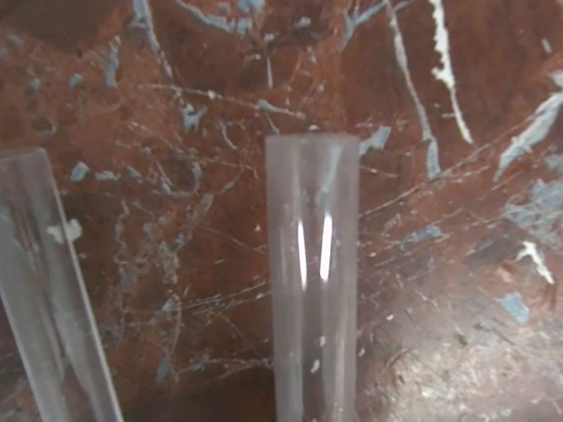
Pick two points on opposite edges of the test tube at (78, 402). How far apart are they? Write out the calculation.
Real span ≈ 1.8 cm
Edge pixels: (40, 414), (114, 391)
Span in the image = sqrt((114 - 40)^2 + (414 - 391)^2) = 77 px
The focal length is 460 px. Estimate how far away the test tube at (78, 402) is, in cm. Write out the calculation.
Distance = focal length * real span / span in the image = 460 * 1.8 / 77 = 10.8 cm
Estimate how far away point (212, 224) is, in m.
0.104
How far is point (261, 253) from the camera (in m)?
0.106
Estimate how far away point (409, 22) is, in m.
0.100
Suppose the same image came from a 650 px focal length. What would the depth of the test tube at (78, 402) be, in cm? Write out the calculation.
Distance = focal length * real span / span in the image = 650 * 1.8 / 77 = 15.2 cm
